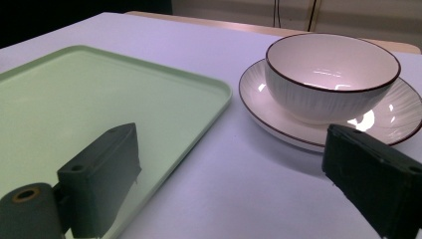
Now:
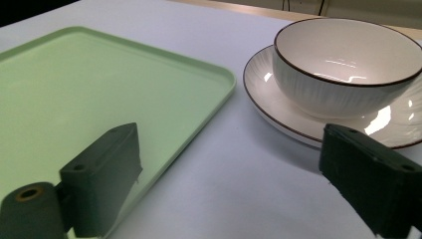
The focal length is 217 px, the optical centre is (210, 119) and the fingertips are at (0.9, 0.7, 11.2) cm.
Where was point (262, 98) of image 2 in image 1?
[257, 107]
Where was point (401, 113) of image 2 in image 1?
[384, 116]
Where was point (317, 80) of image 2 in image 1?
[306, 88]
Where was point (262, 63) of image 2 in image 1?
[255, 75]
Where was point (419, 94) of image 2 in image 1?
[400, 99]
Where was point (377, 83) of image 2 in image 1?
[359, 89]
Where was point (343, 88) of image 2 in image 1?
[329, 94]
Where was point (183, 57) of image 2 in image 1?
[182, 72]
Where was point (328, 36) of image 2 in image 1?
[315, 49]
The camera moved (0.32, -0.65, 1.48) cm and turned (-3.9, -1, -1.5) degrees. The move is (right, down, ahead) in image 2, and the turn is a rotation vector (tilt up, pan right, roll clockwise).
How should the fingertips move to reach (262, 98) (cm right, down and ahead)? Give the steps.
Match in image 1: (257, 107)
Lens distortion: small
Without the rotation = (257, 107) rotated by (3.9, 1, 1.5) degrees = (262, 93)
Disparity in y = 93 - 98 = -5 px, too small to triangulate
Depth by eye: about 24.2 cm
Right of the camera = (x - centre x) * depth / focal length = (262 - 210) * 24.2 / 217 = 5.8 cm
Down from the camera = (y - centre y) * depth / focal length = (98 - 119) * 24.2 / 217 = -2.3 cm
Offset = (right, down, depth) - fingertips = (5.8, -2.3, 24.2) - (0.9, 0.7, 11.2) = (4.9, -3.0, 13.0) cm
Would closing now pinch that exact spot? no
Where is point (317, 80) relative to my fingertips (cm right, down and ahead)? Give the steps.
Match in image 1: (306, 88)
Lens distortion: small
Without the rotation = (306, 88) rotated by (3.9, 1, 1.5) degrees = (313, 75)
Disparity in y = 75 - 80 = -5 px, too small to triangulate
Depth by eye: about 16.0 cm
Right of the camera = (x - centre x) * depth / focal length = (317 - 210) * 16.0 / 217 = 7.9 cm
Down from the camera = (y - centre y) * depth / focal length = (80 - 119) * 16.0 / 217 = -2.9 cm
Offset = (right, down, depth) - fingertips = (7.9, -2.9, 16.0) - (0.9, 0.7, 11.2) = (7.0, -3.6, 4.8) cm
Would closing now pinch that exact spot? no
